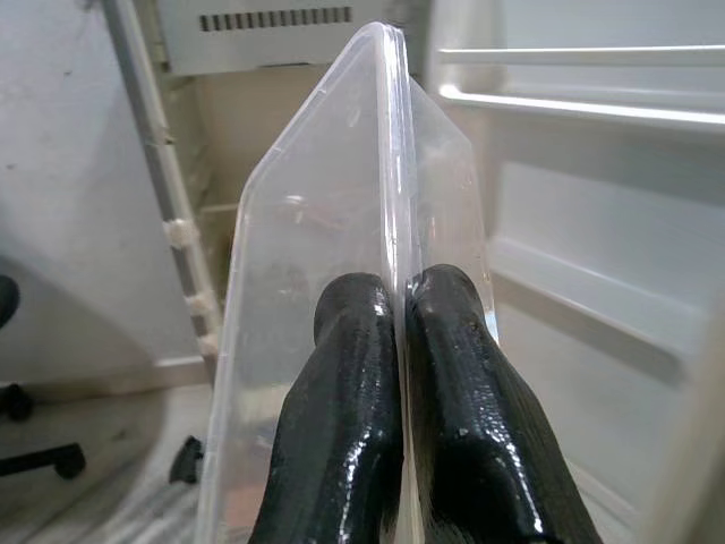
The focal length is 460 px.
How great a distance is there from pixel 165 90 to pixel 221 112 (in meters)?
0.211

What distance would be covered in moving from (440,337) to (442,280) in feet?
0.060

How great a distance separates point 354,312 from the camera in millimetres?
76

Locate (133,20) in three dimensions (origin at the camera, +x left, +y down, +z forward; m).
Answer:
(0.287, -0.308, 0.569)

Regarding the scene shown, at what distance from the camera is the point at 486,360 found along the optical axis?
0.064 meters

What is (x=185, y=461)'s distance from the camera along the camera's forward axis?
105.0 centimetres

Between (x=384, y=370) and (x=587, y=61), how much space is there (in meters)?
0.437

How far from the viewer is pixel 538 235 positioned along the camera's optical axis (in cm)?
54.9

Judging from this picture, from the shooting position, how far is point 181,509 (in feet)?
3.139

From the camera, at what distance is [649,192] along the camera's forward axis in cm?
43.1

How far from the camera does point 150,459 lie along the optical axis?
1.075m

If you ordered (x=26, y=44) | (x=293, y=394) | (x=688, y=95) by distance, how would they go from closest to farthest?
(x=293, y=394) < (x=688, y=95) < (x=26, y=44)

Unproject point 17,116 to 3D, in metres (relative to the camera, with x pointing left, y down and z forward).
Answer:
(0.716, -0.315, 0.947)

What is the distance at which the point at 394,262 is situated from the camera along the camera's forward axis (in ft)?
0.308

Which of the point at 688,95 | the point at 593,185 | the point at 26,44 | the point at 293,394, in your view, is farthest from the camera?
the point at 26,44

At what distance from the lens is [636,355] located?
18.57 inches

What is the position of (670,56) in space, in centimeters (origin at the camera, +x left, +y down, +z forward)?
(-23.5, -16.2, 35.0)

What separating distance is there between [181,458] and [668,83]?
112.3cm

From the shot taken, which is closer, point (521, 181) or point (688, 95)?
point (688, 95)

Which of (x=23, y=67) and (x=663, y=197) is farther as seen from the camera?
(x=23, y=67)

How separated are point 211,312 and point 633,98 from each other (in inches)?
25.21

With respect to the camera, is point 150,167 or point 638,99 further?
point 150,167

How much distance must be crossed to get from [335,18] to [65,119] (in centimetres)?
66.7
